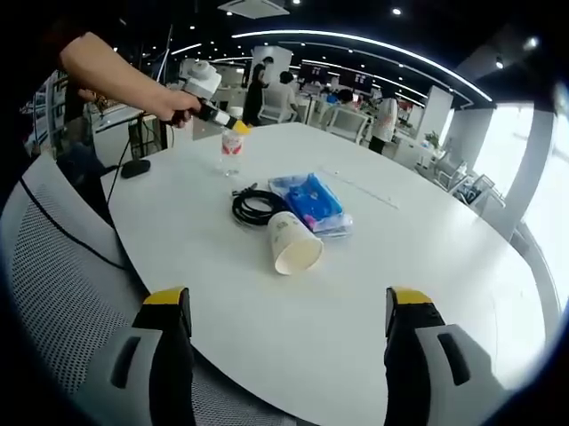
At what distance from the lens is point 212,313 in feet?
0.657

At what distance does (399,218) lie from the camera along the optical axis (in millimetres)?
461

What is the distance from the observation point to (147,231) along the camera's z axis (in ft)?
0.898

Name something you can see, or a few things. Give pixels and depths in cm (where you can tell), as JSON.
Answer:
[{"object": "tipped paper cup", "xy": [292, 241], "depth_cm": 24.5}, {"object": "blue packet", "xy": [311, 202], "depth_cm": 38.3}, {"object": "coiled black cable", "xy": [255, 207]}]

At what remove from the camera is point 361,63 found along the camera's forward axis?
391.3 centimetres

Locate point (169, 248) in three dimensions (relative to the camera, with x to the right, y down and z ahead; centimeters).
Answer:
(-19.3, 6.5, 26.0)

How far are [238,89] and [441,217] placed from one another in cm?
474.9

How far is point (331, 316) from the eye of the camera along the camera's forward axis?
227 millimetres

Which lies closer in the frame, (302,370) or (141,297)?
(302,370)

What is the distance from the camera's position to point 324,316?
226 mm

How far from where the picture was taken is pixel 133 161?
39.9 cm

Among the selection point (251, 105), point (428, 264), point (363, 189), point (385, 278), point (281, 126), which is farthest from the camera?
point (251, 105)

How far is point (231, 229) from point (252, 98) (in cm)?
354.9

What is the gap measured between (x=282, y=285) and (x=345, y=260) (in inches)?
5.00

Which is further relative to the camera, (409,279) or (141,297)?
(409,279)

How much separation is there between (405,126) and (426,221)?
521.0 centimetres

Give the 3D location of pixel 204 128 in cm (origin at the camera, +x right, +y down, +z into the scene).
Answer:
(-166.6, -163.6, 325.7)

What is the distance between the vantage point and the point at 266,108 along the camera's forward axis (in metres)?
2.838
